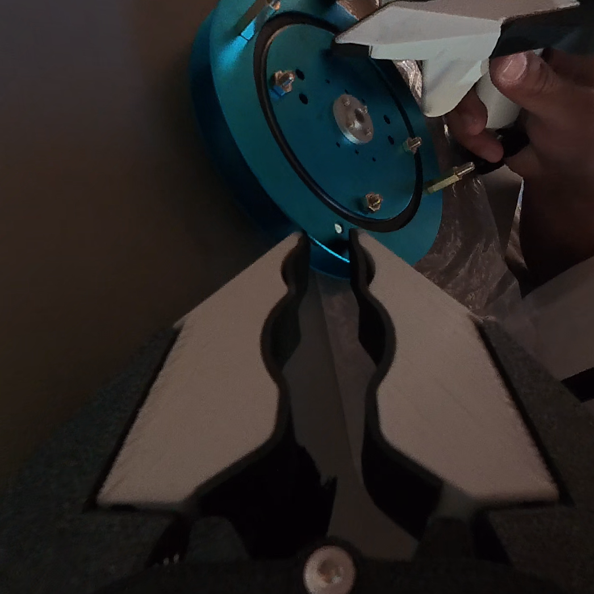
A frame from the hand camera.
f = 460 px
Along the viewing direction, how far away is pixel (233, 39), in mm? 143 millimetres.
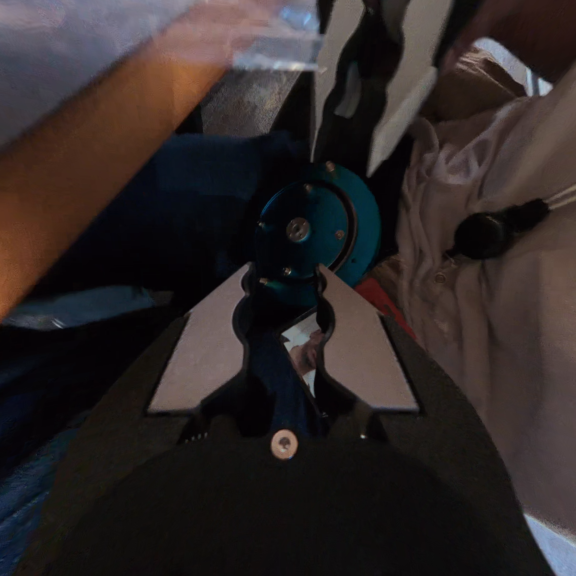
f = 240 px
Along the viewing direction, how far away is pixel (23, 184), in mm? 88 millimetres.
